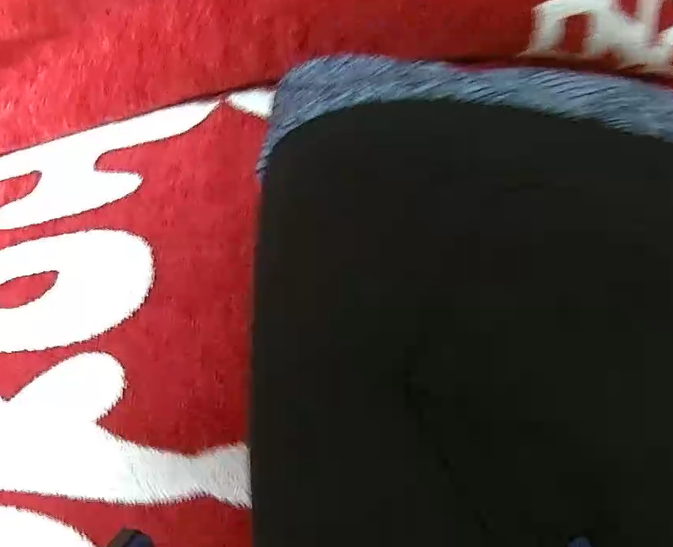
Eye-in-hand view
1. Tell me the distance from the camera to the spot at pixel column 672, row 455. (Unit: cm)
About 10.9cm
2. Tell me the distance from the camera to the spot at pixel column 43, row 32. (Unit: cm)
About 21.2cm
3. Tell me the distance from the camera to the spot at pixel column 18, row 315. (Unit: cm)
About 19.5cm
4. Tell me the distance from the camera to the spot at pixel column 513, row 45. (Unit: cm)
About 22.9cm
